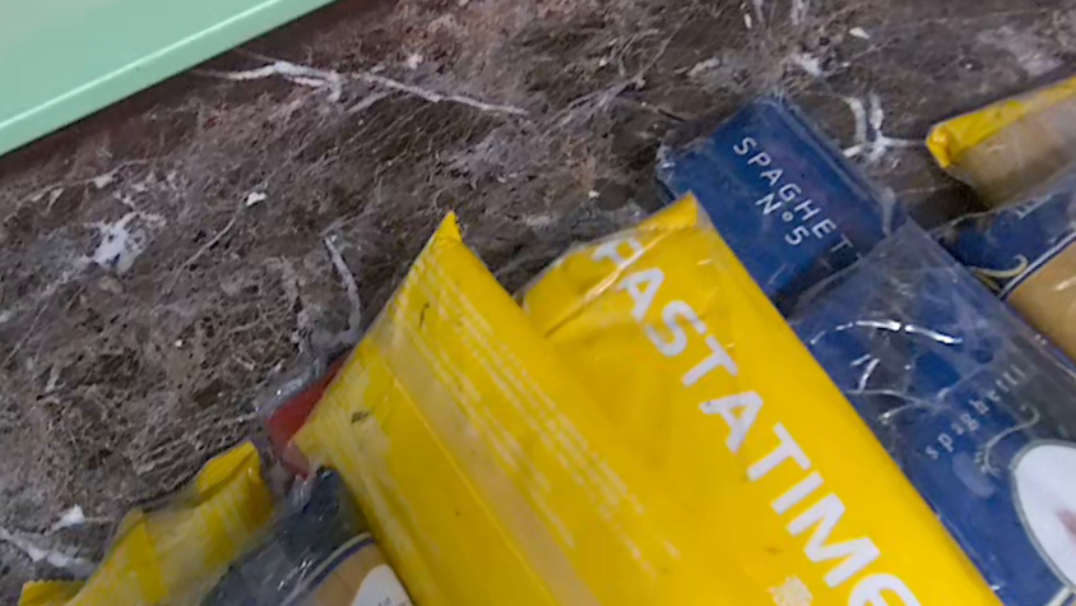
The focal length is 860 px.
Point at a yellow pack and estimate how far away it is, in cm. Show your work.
Pixel: (575, 597)
Edge pixels: (415, 600), (624, 445)
Span in the image = √((624 − 415)² + (600 − 445)²) = 260 px
Physical span ≈ 7.4 cm
Distance from the camera = focal length × physical span ÷ span in the image = 860 × 7.4 ÷ 260 = 24.5 cm
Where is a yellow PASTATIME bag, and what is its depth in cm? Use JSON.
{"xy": [661, 325], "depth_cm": 26.5}
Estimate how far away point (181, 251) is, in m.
0.38
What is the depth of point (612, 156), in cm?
38.2
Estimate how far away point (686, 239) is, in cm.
27.5
